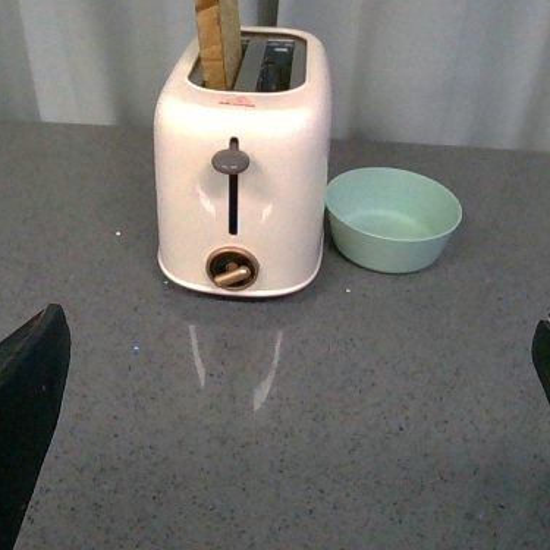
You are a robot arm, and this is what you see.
Operator: Which is closer to the camera if you compare the cream toaster @ x=239, y=153 and the mint green bowl @ x=393, y=216? Tell me briefly.
Robot: Closer: the cream toaster
Operator: What is the true 3D distance from the mint green bowl @ x=393, y=216 to the cream toaster @ x=239, y=153? Tell me briefly.
Robot: Just about 25.5 centimetres.
Operator: How wide must the gripper open to fit around the cream toaster @ x=239, y=153? Tell me briefly.
Robot: Something like 12.0 centimetres.
